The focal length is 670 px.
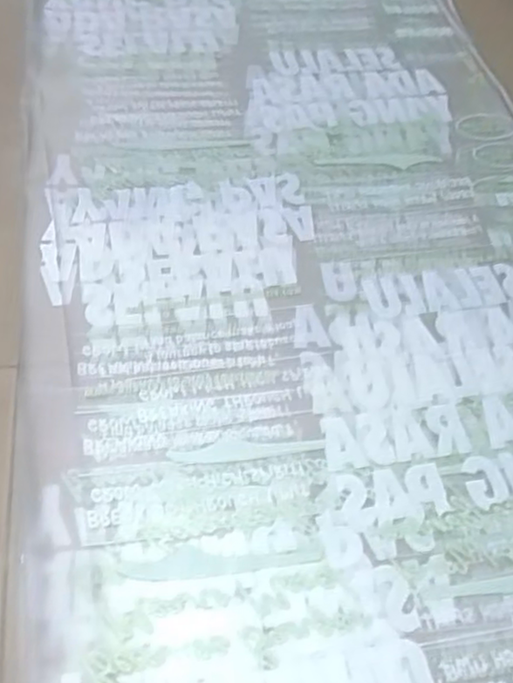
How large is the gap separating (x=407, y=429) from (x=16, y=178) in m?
0.49

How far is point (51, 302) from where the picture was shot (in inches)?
24.72

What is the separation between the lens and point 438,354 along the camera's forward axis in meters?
0.65

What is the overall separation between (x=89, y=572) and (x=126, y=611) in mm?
40

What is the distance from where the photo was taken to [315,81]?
85.5 cm

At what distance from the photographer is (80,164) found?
0.72 meters

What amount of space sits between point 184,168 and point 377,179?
0.720ft

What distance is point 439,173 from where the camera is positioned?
786 millimetres

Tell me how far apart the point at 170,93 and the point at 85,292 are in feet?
1.02

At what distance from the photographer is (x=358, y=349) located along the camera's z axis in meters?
0.64

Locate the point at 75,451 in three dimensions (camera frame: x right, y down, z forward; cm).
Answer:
(-14.9, 9.1, 55.2)

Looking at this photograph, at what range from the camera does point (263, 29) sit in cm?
91.0

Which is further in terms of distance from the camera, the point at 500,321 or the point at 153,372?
the point at 500,321

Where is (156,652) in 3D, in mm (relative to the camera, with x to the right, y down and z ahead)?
(-71, 220, 480)

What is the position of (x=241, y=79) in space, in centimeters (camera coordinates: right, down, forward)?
(-1.9, -33.1, 83.9)

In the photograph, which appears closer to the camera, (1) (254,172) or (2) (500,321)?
(2) (500,321)

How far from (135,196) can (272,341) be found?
0.22m

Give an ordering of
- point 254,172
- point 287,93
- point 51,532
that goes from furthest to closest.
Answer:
point 287,93, point 254,172, point 51,532

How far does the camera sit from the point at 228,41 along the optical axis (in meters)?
0.87

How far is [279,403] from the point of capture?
60.3 cm

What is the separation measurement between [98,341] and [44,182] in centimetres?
20.5

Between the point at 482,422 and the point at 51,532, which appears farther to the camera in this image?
the point at 482,422

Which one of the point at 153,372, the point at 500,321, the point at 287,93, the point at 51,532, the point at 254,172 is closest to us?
the point at 51,532
